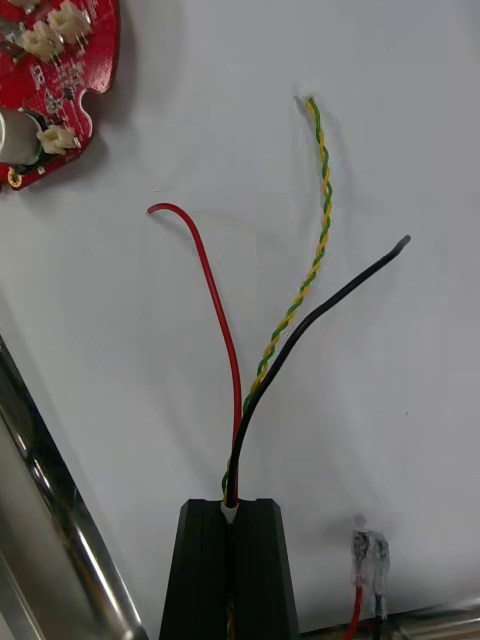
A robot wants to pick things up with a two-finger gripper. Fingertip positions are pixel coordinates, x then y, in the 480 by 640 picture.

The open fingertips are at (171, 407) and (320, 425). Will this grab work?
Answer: Yes

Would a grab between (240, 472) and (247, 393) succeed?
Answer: Yes

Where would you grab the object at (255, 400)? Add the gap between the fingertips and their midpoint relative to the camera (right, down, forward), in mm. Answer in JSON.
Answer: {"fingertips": [[209, 408], [284, 429]], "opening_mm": 26, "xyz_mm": [5, 34, 134]}

